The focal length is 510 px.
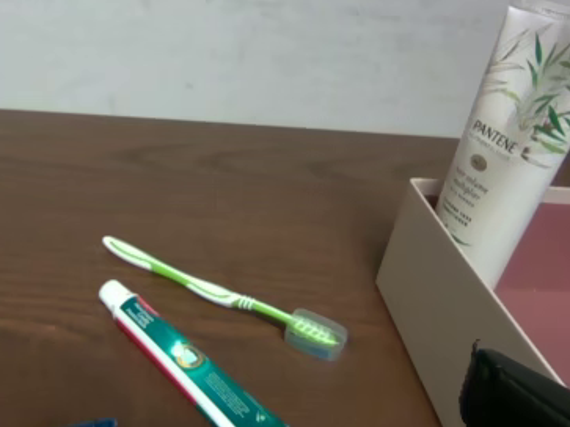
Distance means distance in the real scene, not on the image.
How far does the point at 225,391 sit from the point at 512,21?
0.25m

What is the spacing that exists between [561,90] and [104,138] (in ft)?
1.38

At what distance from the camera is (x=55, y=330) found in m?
0.31

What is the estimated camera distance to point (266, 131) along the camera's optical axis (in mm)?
610

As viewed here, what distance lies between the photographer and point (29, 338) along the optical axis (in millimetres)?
296

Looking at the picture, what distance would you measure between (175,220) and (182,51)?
0.23 m

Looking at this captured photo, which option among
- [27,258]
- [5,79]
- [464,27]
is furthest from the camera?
[464,27]

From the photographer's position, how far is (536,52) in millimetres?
273

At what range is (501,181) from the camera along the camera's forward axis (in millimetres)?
295

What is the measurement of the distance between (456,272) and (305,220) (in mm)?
185

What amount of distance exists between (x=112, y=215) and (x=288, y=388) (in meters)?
0.21

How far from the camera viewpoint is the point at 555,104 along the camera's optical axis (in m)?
0.27

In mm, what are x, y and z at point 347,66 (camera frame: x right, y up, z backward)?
(70, 170, -602)

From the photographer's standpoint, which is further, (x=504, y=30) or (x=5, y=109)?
(x=5, y=109)

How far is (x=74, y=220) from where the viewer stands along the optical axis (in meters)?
0.40

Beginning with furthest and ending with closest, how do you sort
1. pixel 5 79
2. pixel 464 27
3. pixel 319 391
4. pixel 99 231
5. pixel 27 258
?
pixel 464 27 → pixel 5 79 → pixel 99 231 → pixel 27 258 → pixel 319 391

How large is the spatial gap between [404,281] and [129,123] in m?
0.37

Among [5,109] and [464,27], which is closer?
[5,109]

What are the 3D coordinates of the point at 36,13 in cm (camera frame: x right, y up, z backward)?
(-26.2, 21.3, -50.0)

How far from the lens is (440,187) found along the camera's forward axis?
1.165 ft

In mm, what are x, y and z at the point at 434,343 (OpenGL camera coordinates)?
(85, -75, -316)

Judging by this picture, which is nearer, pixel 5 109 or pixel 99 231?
pixel 99 231

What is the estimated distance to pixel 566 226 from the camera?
403 millimetres
